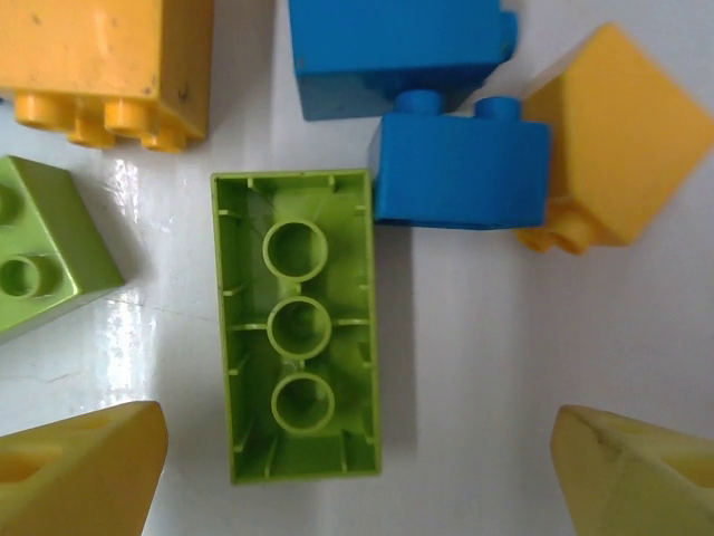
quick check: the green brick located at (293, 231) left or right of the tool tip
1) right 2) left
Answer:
2) left
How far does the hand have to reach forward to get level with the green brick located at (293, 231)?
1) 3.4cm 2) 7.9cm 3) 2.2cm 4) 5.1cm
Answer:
3) 2.2cm
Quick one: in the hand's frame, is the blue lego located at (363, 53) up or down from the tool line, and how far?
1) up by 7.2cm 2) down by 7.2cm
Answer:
1) up by 7.2cm
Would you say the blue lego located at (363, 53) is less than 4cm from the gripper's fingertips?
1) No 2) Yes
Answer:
1) No
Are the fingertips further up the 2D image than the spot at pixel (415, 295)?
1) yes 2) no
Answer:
2) no
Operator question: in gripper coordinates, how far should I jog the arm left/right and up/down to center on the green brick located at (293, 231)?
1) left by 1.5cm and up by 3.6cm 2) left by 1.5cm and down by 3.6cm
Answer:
1) left by 1.5cm and up by 3.6cm
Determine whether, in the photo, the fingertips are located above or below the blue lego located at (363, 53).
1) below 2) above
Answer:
1) below
